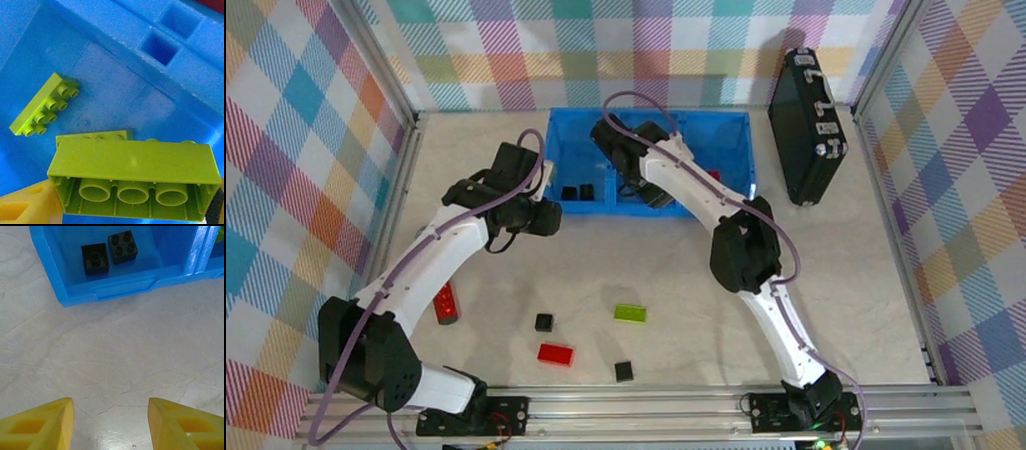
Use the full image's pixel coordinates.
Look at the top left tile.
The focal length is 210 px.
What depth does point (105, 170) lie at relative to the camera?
7.8cm

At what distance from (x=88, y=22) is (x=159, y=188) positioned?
7.0 centimetres

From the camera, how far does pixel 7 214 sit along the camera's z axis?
0.074 m

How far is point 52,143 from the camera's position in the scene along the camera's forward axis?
0.209m

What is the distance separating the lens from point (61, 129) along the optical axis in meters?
0.205

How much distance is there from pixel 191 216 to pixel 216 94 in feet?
0.193

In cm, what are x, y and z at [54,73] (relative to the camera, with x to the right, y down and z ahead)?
(-4.6, -3.1, 17.3)

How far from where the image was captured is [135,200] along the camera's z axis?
0.088 meters

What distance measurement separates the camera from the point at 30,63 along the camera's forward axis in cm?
21.8

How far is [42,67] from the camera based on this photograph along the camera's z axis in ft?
0.701

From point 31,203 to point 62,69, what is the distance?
0.154m

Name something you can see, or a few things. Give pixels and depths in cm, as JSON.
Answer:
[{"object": "lime-green lego", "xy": [133, 177], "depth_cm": 7.5}, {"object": "flat lime lego", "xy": [44, 104], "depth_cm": 18.0}]

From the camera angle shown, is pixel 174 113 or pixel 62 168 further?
pixel 174 113

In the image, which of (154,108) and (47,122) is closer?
(154,108)

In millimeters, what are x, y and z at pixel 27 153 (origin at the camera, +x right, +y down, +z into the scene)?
(-84, 42, 218)

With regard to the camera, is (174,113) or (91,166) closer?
(91,166)

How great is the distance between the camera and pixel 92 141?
91 mm

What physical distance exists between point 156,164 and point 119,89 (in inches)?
4.51
